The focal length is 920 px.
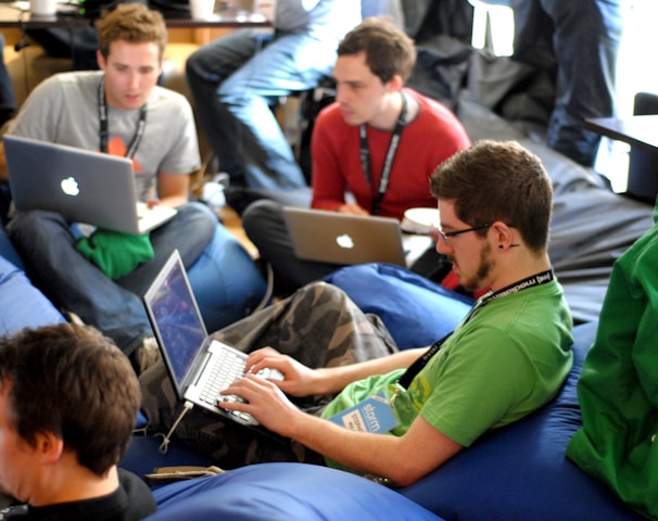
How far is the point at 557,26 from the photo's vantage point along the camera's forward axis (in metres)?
4.12

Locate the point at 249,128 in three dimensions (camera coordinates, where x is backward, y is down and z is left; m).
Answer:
(-4.21, -0.61, 0.37)

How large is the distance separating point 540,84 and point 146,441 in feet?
10.1

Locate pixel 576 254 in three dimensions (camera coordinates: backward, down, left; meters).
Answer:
(-2.97, -0.02, -0.80)

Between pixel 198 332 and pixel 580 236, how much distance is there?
1.43m

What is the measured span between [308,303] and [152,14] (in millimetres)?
1348

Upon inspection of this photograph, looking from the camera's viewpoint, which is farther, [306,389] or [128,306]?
[128,306]

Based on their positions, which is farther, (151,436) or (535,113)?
(535,113)

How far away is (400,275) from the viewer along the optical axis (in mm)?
2686

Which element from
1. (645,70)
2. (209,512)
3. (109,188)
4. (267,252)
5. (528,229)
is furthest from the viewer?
(645,70)

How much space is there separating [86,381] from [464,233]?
76 centimetres

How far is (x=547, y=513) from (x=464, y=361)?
0.29 metres

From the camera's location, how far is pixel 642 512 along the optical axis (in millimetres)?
1491

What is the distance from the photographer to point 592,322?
2170mm

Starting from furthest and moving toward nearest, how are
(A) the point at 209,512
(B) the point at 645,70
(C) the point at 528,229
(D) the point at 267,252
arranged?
(B) the point at 645,70 > (D) the point at 267,252 > (C) the point at 528,229 > (A) the point at 209,512

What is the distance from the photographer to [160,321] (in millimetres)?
1910

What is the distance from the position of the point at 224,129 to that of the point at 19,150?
1.74 metres

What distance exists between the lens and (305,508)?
1.29m

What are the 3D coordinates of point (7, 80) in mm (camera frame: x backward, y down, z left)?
(-3795, -742, 1330)

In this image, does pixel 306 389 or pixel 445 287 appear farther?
pixel 445 287

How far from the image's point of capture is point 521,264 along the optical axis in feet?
5.58

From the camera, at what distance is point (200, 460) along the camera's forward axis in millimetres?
2027

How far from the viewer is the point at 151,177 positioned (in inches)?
128
